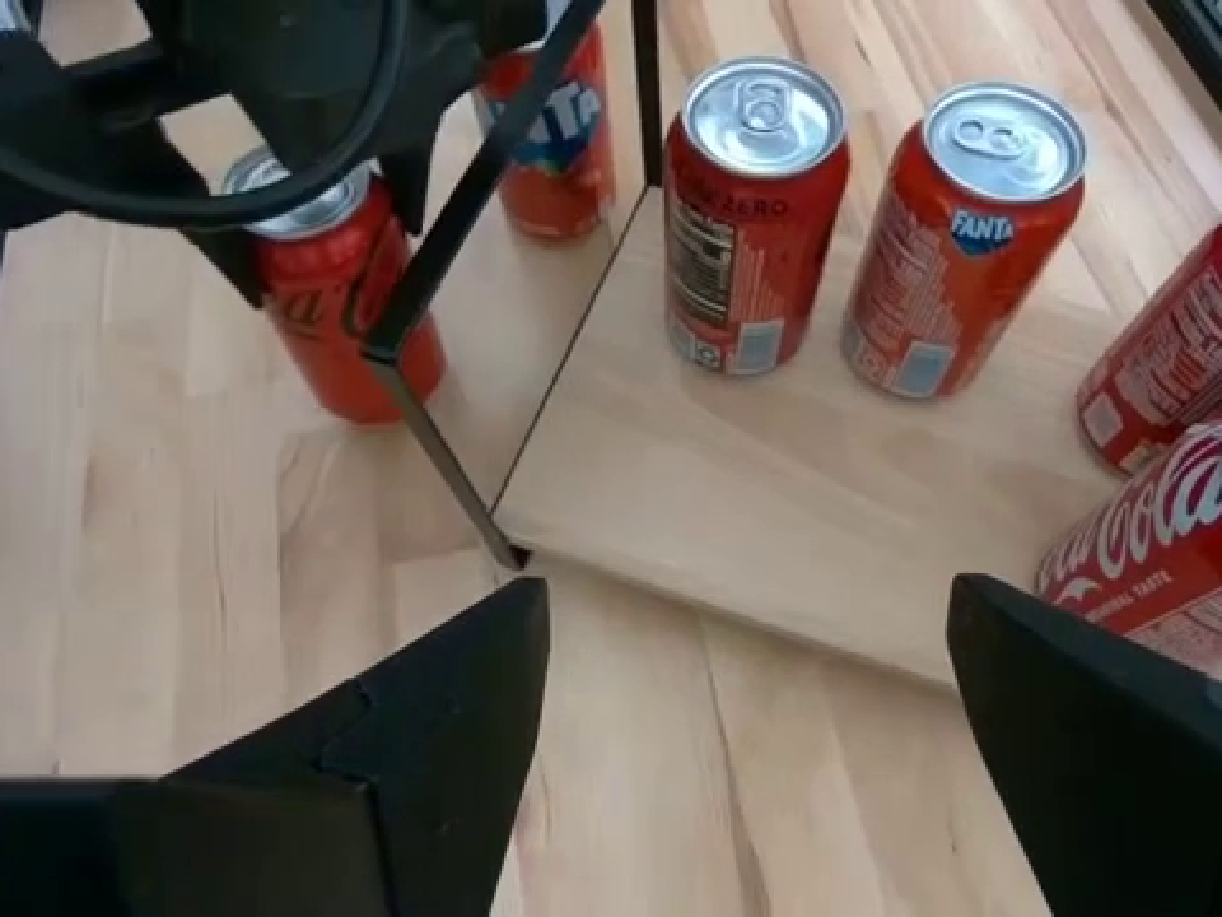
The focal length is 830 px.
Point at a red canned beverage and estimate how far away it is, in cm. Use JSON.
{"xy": [757, 154], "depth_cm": 27.2}
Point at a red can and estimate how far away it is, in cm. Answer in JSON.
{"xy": [334, 250], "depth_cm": 30.4}
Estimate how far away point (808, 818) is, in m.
0.333
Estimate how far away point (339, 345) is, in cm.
33.8
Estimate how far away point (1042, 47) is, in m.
0.531
